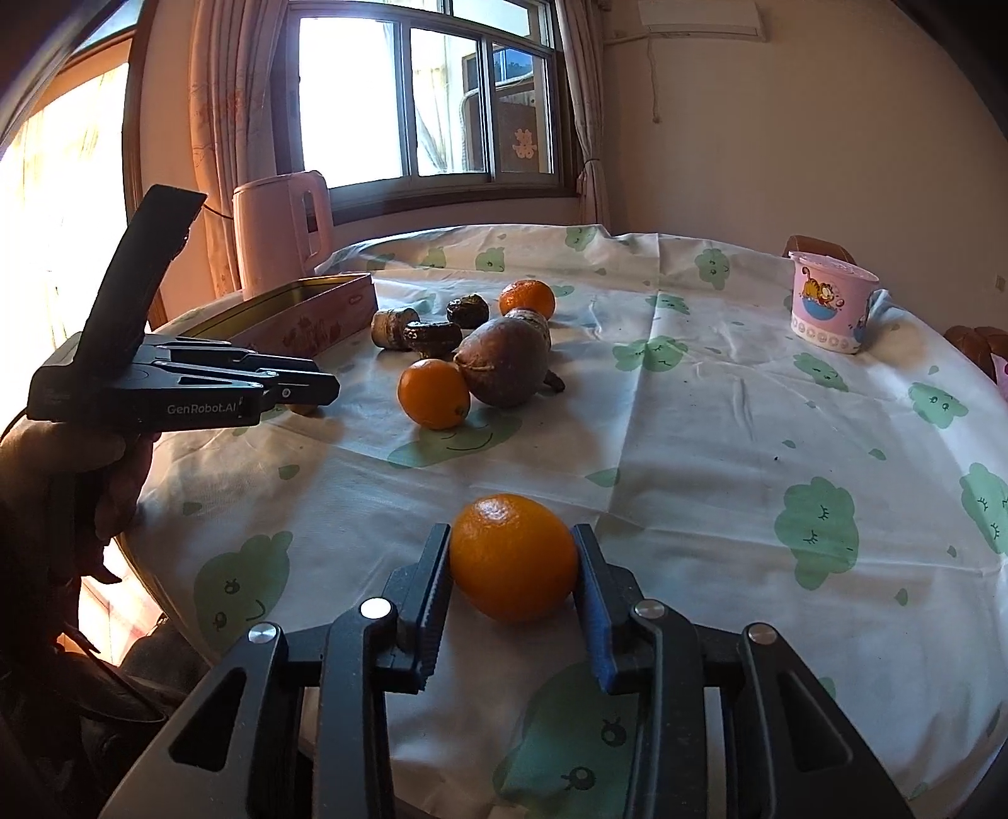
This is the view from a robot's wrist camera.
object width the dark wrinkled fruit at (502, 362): 4.4 centimeters
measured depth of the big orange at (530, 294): 29.1 centimeters
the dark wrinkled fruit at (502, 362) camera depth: 18.0 centimeters
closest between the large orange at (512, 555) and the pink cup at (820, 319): the large orange
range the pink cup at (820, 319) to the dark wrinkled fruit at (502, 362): 31.9 centimeters
